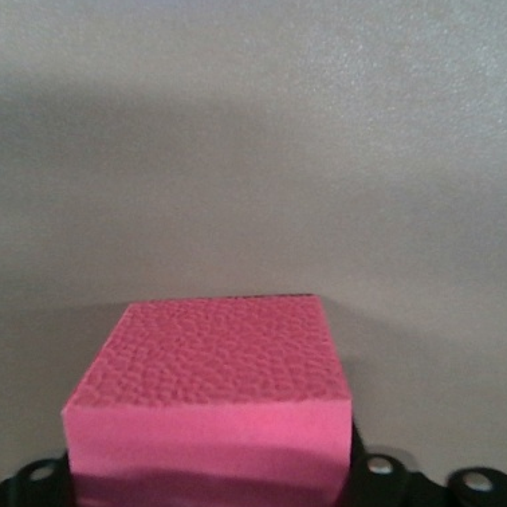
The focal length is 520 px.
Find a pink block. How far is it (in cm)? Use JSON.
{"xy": [207, 417], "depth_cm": 10.7}
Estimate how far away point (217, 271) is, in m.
0.158
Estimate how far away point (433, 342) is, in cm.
16.6
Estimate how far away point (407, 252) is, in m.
0.159
